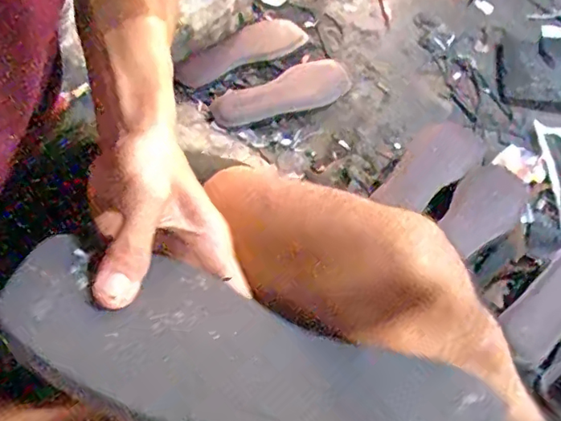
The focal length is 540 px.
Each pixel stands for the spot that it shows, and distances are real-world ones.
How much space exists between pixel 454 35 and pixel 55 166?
88.1 centimetres

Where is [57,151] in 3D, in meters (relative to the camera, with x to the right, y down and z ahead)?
(-0.158, -0.042, 0.381)

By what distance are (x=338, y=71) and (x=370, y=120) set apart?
0.118 meters

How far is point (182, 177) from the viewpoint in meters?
0.311

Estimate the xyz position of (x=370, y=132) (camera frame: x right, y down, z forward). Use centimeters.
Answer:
(15.2, -13.0, 90.4)

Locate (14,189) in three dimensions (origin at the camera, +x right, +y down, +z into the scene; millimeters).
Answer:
(-185, -15, 375)

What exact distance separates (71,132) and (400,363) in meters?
0.270

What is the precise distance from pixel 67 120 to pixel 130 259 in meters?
0.160

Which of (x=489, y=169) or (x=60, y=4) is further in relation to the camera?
(x=489, y=169)

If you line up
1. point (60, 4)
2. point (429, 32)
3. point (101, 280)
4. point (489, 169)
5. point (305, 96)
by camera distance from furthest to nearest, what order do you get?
point (429, 32) > point (305, 96) > point (489, 169) > point (60, 4) > point (101, 280)

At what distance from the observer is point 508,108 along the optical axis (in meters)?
0.968

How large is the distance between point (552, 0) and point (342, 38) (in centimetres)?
49.4

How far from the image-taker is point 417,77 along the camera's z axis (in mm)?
991

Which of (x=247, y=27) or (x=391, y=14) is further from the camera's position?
(x=391, y=14)

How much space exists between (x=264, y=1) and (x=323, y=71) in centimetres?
21.9

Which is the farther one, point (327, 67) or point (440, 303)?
point (327, 67)

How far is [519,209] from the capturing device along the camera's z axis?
814 mm

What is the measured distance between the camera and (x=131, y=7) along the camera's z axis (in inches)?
15.22

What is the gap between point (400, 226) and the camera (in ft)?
0.997

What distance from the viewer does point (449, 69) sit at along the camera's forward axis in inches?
39.73

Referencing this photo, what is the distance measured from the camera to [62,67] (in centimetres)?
37.6

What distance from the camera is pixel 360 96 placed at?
0.966m

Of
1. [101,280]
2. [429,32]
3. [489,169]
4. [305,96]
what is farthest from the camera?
[429,32]
